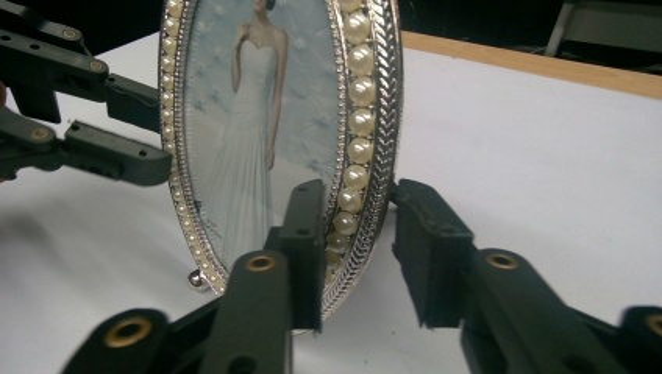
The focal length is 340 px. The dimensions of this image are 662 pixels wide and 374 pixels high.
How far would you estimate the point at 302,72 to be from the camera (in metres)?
0.101

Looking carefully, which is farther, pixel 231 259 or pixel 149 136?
pixel 149 136

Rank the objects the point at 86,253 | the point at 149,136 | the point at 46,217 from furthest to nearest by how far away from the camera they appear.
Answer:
the point at 149,136 > the point at 46,217 > the point at 86,253

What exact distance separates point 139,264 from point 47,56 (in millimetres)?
116

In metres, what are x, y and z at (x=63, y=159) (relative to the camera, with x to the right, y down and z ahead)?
(-0.112, -0.011, 0.141)

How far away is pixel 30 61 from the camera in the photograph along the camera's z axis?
0.151m

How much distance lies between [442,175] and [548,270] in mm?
88

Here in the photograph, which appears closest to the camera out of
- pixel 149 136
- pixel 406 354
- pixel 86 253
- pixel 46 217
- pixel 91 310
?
pixel 406 354

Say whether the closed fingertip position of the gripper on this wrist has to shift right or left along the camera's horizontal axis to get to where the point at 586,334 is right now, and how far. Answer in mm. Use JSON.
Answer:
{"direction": "right", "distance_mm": 28}

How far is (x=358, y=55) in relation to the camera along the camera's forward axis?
83 millimetres

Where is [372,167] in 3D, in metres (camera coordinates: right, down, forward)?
(0.011, -0.005, 0.086)

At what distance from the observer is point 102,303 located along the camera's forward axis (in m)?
0.183

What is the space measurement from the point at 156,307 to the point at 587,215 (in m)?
0.257

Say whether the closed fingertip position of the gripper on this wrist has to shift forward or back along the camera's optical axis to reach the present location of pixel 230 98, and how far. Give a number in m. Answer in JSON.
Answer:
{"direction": "forward", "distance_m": 0.023}

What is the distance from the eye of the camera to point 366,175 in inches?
3.43

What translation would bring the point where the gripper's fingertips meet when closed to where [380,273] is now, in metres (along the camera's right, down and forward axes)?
(0.019, 0.041, 0.074)

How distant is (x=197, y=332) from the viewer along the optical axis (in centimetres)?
6.1

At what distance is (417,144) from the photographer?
0.266 metres

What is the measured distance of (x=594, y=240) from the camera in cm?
19.4

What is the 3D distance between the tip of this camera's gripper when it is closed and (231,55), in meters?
0.074

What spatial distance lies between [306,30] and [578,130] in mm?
268

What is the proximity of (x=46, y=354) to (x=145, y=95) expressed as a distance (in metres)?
0.135

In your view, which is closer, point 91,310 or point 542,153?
point 91,310

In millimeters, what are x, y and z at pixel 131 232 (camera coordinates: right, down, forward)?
(-128, 30, 218)

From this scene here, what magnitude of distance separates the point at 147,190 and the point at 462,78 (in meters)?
0.301

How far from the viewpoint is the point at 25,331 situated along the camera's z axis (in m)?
0.174

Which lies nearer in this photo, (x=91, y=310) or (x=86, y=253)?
(x=91, y=310)
